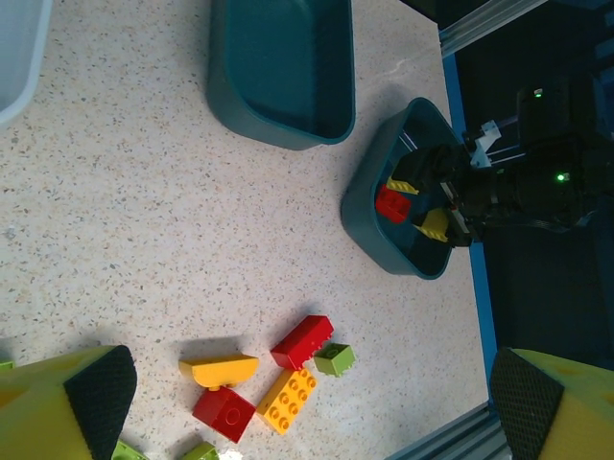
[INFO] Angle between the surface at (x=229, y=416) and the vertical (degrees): 88 deg
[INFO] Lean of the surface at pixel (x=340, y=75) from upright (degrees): 7 deg
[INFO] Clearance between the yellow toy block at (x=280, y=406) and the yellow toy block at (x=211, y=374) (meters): 0.042 metres
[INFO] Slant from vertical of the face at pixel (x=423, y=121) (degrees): 6 deg
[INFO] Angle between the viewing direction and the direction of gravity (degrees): 40 deg
